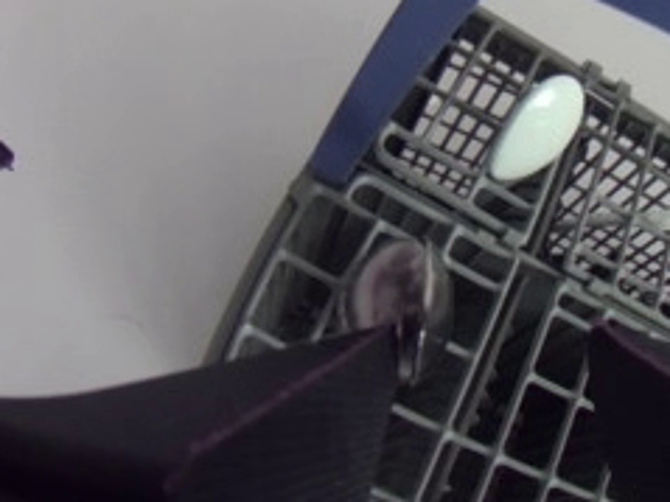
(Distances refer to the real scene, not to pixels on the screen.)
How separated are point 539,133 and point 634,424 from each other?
7.8cm

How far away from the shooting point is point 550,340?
149mm

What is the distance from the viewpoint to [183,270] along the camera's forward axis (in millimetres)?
264

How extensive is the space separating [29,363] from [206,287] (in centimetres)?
8.3

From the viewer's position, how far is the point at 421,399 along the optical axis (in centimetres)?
14.1

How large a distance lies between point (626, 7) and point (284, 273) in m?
0.094

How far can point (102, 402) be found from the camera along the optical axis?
74 mm

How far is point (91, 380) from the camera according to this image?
0.788ft

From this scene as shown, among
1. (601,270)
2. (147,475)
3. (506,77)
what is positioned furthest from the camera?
(506,77)

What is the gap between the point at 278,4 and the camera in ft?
1.076

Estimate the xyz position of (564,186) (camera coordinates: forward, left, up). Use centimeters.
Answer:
(16.5, -6.2, 1.7)

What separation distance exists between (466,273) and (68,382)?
0.562 ft

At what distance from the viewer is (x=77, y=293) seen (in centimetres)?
25.2

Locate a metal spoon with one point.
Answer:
(393,287)

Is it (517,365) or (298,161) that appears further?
(298,161)

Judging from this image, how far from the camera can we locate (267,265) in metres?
0.143

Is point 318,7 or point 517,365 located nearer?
point 517,365

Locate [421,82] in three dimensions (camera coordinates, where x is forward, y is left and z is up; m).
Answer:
(0.167, -0.023, 0.045)
